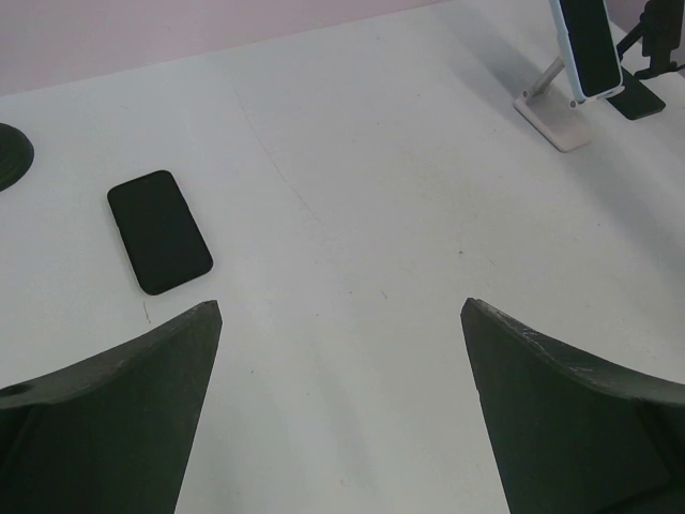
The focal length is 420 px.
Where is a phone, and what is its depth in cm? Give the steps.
Position in the image: (167, 251)
Endpoints: (124, 246), (192, 217)
Apparent size = sqrt((192 - 124)^2 + (246 - 217)^2) = 74 px
True size ≈ 7.5 cm
Depth = focal length * true size / apparent size = 420 * 7.5 / 74 = 42.6 cm
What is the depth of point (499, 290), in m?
0.45
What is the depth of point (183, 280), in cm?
42.4
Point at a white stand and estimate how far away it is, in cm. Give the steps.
Position in the image: (543, 106)
Endpoints: (537, 81), (590, 137)
Apparent size = sqrt((590 - 537)^2 + (137 - 81)^2) = 77 px
True size ≈ 10.7 cm
Depth = focal length * true size / apparent size = 420 * 10.7 / 77 = 58.4 cm
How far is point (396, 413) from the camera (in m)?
0.38
